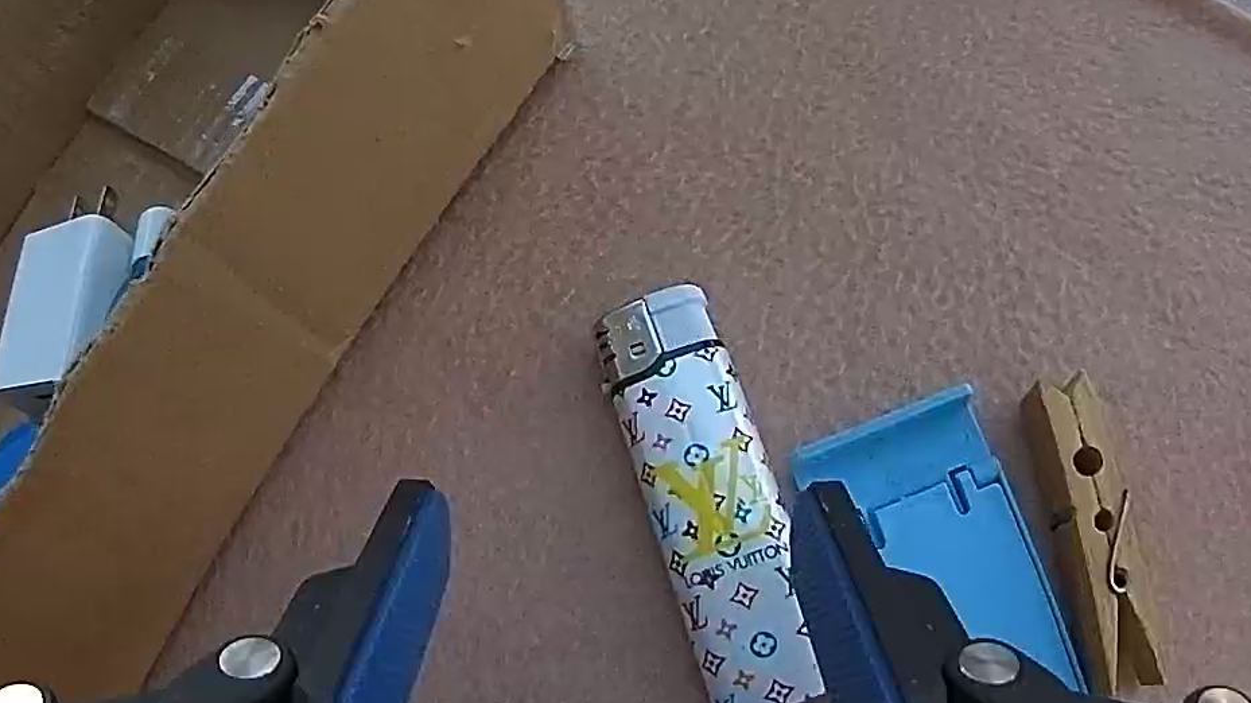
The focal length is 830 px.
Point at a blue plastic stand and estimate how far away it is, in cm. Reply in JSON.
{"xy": [937, 536], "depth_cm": 13.3}
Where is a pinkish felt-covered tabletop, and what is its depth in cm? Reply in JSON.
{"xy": [951, 159], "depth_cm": 16.9}
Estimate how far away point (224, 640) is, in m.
0.152
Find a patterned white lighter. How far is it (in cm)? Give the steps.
Position in the image: (708, 509)
Endpoints: (650, 525), (776, 483)
Span in pixels = √((776 − 650)² + (525 − 483)²) = 133 px
Actual span ≈ 2.3 cm
Depth = focal length × actual span / span in pixels = 830 × 2.3 / 133 = 14.4 cm
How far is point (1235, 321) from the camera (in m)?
0.139
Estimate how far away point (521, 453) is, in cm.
16.0
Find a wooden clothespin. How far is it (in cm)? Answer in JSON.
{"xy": [1092, 536], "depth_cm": 11.9}
